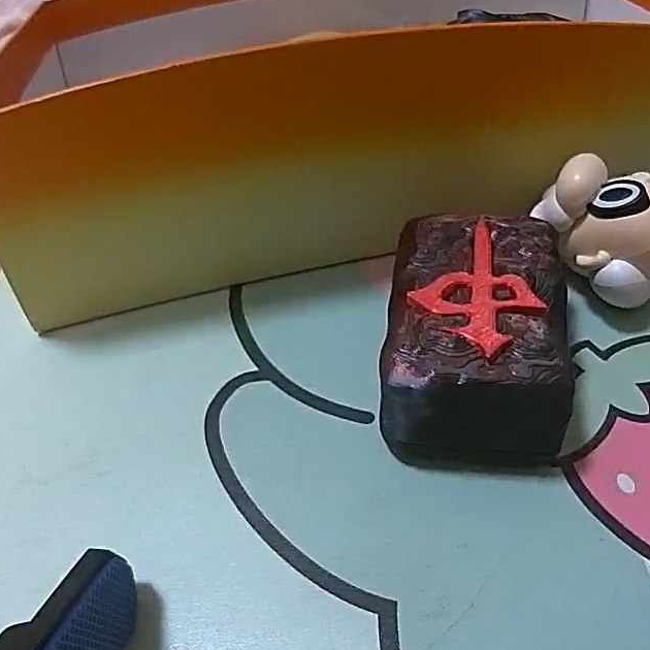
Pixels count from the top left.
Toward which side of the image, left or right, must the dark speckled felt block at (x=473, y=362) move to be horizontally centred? left
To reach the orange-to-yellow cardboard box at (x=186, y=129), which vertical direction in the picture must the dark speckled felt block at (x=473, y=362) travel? up
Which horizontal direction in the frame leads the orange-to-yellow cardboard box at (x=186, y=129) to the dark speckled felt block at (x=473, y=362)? right
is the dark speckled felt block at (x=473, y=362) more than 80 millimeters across Nope.
